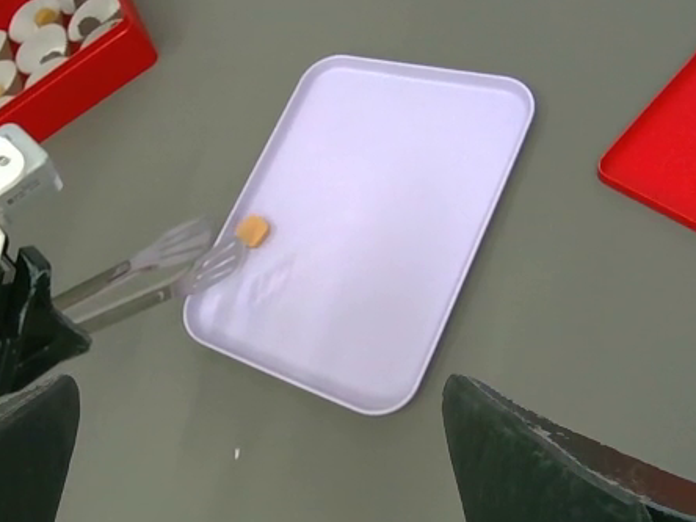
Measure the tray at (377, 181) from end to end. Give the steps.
True span ≈ 30.8 cm
Edges: (287, 379), (423, 67)
Apparent span = √((423 − 287)² + (379 − 67)²) = 340 px
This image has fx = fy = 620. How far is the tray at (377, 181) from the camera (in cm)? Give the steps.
Distance from the camera = focal length × true span ÷ apparent span = 620 × 30.8 ÷ 340 = 56.2 cm
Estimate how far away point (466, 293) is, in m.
0.47
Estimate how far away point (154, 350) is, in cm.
56.1
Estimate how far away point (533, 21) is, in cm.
53.8
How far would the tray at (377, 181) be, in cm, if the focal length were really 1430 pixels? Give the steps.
Distance from the camera = focal length × true span ÷ apparent span = 1430 × 30.8 ÷ 340 = 129.5 cm
